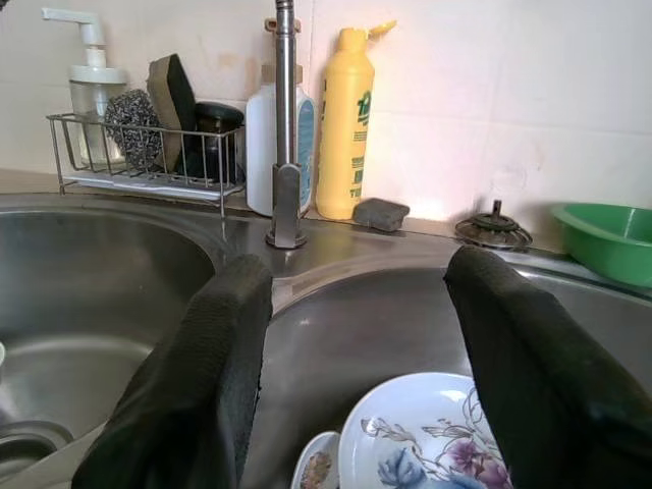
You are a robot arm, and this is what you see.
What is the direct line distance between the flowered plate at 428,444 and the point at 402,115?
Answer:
12.3 inches.
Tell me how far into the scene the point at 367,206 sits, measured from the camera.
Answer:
17.3 inches.
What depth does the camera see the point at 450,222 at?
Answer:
18.2 inches.
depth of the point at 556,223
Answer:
17.4 inches.
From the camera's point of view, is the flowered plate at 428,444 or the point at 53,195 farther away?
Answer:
The point at 53,195.
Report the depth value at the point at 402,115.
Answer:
17.1 inches.
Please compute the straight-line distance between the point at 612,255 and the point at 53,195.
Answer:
21.6 inches.
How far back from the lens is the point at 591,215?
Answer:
16.6 inches.
